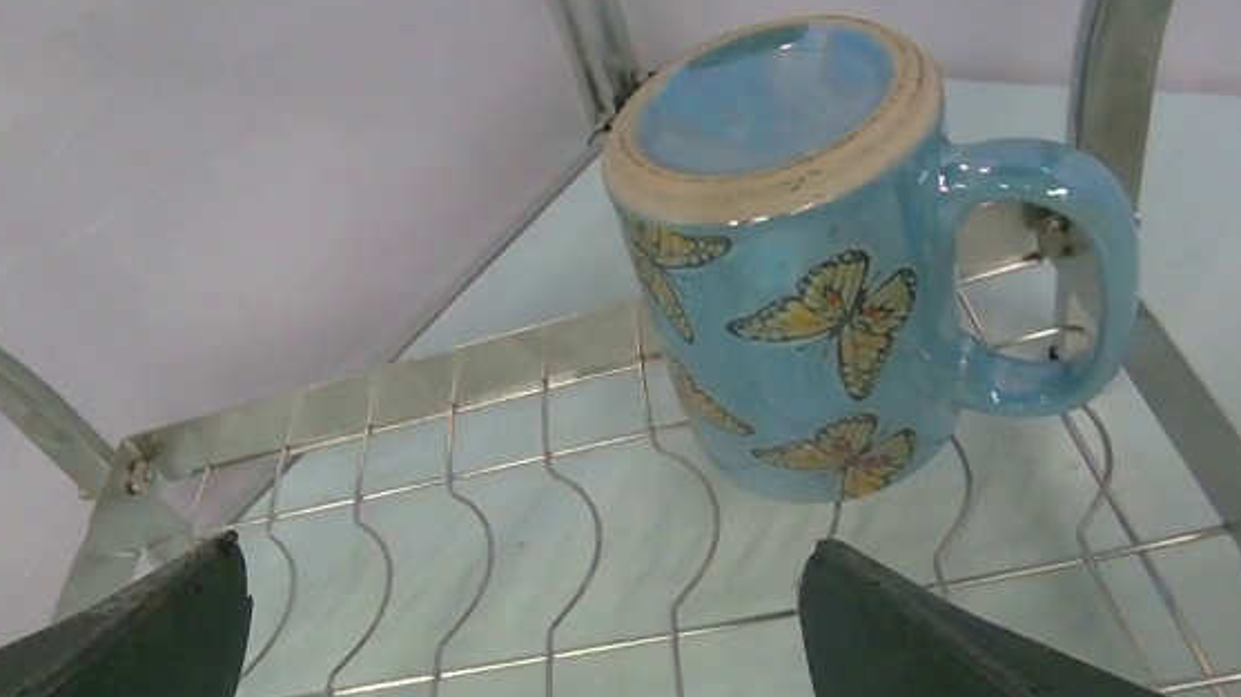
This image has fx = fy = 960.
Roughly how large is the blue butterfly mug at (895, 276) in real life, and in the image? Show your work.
Actual size ≈ 12.5 cm
Edge pixels: (800, 19), (952, 430)
Size in the image = √((952 − 800)² + (430 − 19)²) = 438 px
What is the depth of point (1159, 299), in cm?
35.9
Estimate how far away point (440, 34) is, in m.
0.55
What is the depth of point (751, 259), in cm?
22.8
